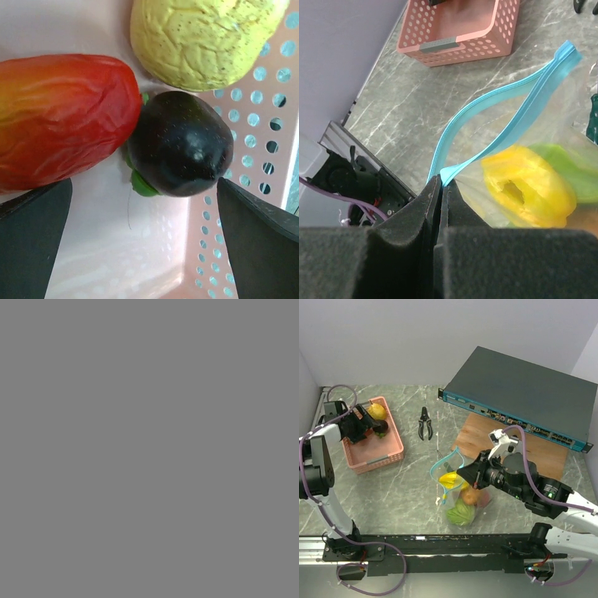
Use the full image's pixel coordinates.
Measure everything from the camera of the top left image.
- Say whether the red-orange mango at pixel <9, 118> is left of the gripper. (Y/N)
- Y
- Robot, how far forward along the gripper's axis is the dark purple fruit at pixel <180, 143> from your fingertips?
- Estimated 1.3 centimetres.
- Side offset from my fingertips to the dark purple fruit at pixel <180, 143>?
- Maybe 2.0 centimetres right.
